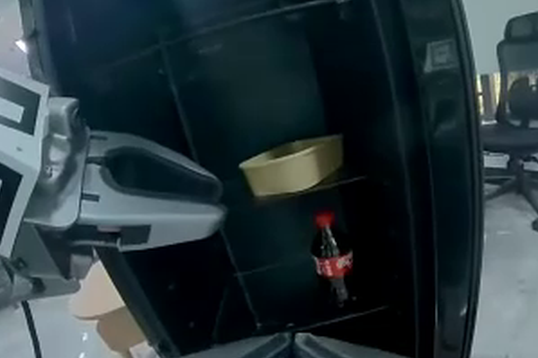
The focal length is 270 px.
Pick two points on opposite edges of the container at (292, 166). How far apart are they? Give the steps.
Real span ≈ 13.5 cm
Edges: (247, 184), (342, 152)
Apparent span = √((342 − 247)² + (184 − 152)²) = 100 px
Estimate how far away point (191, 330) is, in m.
0.340
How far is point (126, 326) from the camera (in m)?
0.585
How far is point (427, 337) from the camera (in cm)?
31.3
